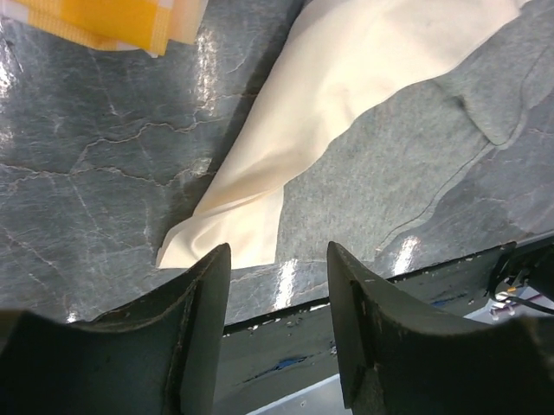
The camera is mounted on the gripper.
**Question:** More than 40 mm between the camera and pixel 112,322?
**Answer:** yep

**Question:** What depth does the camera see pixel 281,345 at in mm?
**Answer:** 281

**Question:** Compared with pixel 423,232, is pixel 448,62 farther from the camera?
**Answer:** nope

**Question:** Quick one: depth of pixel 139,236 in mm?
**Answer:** 169

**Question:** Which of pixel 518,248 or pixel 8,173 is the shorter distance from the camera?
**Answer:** pixel 8,173

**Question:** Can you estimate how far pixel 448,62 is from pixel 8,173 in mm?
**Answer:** 216

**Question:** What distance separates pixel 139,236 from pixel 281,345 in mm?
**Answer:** 165

